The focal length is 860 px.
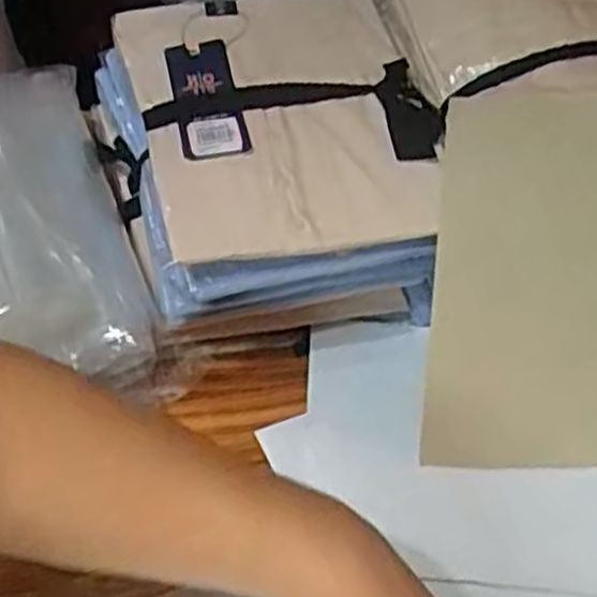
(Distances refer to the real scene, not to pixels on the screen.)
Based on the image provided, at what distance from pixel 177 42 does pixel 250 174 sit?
139 mm

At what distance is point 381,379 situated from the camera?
0.629 meters

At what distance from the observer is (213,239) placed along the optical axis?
530mm

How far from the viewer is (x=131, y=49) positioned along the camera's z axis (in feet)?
2.063

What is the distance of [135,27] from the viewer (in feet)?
2.101

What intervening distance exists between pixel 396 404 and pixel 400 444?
0.028 meters

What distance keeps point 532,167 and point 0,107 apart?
1.314 ft

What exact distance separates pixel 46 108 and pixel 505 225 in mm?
368

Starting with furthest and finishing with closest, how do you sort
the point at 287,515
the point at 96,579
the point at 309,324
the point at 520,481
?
the point at 309,324 → the point at 520,481 → the point at 96,579 → the point at 287,515

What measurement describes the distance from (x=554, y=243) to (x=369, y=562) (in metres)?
0.317

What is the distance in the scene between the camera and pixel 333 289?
62.3 centimetres

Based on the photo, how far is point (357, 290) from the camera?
64.9 cm

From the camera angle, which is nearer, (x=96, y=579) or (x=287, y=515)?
(x=287, y=515)

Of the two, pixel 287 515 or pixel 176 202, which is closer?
pixel 287 515

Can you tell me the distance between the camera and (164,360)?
64.2cm

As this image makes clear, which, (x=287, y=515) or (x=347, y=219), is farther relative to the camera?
(x=347, y=219)

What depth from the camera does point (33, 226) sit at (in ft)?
1.893

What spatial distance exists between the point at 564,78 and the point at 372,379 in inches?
10.10

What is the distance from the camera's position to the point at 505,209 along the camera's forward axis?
0.600m

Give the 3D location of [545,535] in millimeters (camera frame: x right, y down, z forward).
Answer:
(160, 154, 575)

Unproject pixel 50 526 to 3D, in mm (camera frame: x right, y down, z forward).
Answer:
(-109, 100, 374)

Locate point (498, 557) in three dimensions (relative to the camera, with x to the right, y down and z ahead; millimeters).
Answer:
(128, 166, 562)

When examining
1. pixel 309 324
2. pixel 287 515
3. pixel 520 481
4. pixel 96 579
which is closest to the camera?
pixel 287 515
